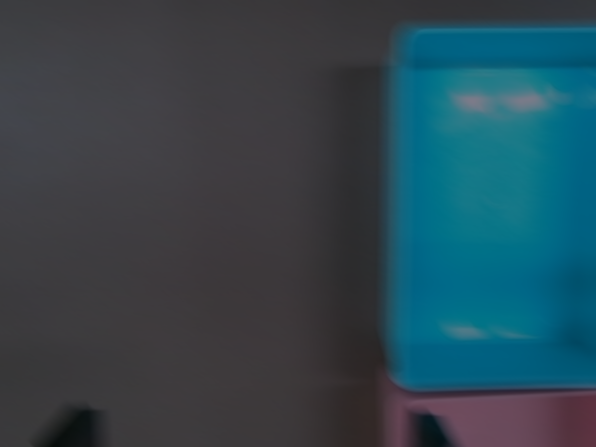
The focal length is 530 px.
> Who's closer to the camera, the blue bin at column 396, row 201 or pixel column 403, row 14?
The blue bin at column 396, row 201
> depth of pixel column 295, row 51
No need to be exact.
55 cm
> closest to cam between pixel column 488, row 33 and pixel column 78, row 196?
Pixel column 488, row 33
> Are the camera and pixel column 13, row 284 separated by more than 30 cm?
Yep
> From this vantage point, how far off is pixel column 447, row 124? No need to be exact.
56 cm
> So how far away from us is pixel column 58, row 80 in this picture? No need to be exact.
55 cm
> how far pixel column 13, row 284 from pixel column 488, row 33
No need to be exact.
54 cm
